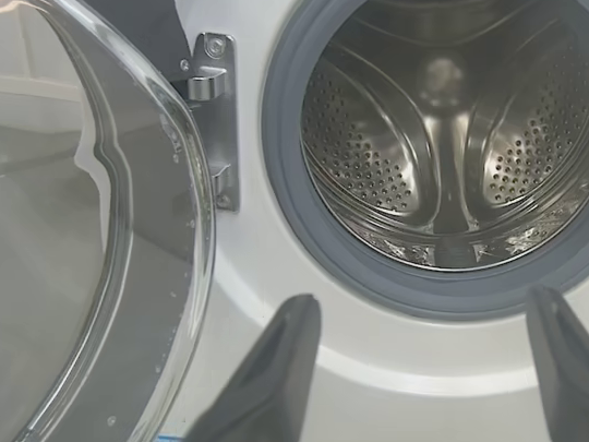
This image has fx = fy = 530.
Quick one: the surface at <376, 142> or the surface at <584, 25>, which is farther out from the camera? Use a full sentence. Measured from the camera, the farther of the surface at <584, 25> and the surface at <376, 142> is the surface at <376, 142>.
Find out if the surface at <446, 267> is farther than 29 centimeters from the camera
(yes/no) Yes
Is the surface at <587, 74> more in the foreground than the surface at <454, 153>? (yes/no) Yes
